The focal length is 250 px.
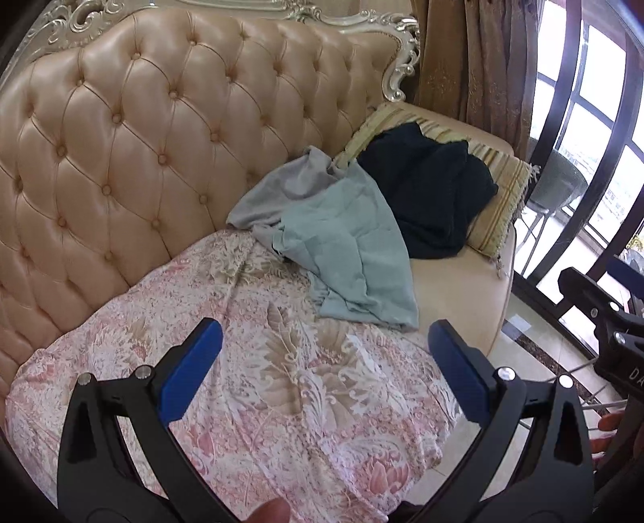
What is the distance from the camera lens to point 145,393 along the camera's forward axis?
2.18 inches

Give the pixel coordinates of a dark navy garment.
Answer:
(434, 189)

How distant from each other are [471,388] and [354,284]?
314mm

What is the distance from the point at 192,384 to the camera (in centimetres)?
7.9

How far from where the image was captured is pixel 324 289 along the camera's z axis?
40.1 cm

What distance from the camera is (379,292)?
376 mm

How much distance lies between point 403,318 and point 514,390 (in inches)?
12.02

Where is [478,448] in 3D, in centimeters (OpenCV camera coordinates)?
(3.9, 4.6, 3.9)

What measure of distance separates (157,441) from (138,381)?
29 millimetres

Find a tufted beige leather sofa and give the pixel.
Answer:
(133,132)

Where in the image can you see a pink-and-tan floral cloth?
(281, 402)

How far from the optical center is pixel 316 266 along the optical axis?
0.413 m

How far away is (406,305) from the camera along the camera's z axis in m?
0.360

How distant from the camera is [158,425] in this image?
4.5cm

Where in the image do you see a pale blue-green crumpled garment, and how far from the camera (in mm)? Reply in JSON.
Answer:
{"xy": [354, 257], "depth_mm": 396}

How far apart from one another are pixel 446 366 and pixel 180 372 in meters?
0.108

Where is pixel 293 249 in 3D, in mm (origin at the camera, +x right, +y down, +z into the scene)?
(-50, -25, 417)

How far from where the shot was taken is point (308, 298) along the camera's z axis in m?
0.398

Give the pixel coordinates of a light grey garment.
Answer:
[273,189]

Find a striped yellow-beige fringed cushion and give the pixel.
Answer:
(499, 201)
